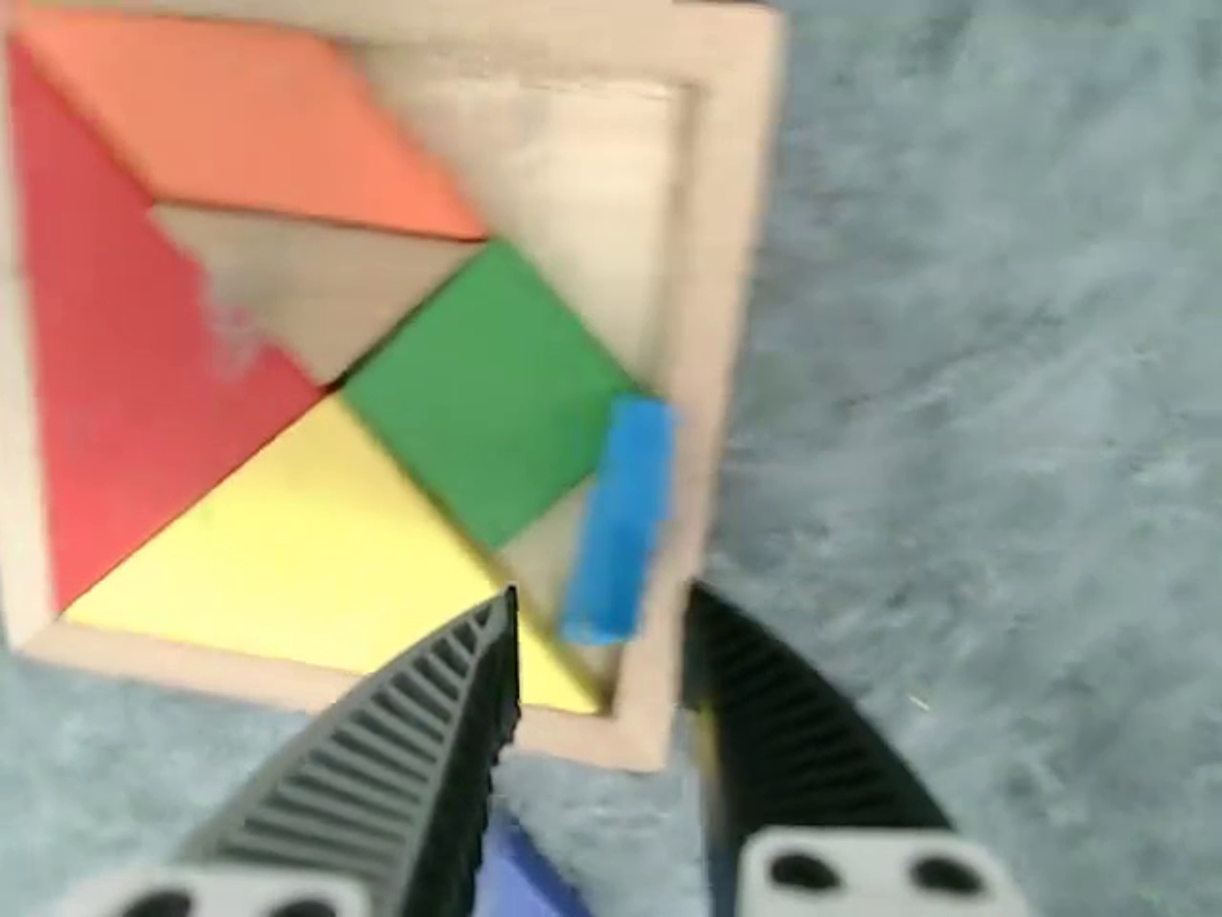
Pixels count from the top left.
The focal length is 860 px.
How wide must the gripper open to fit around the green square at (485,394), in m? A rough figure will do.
About 0.04 m.
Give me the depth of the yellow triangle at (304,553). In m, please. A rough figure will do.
About 0.15 m.
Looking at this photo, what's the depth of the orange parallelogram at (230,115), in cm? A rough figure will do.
About 13 cm.
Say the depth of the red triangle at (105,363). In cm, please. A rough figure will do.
About 15 cm.
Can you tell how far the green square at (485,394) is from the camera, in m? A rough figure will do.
About 0.14 m.
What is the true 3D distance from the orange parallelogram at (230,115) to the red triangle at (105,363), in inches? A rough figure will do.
About 2 in.
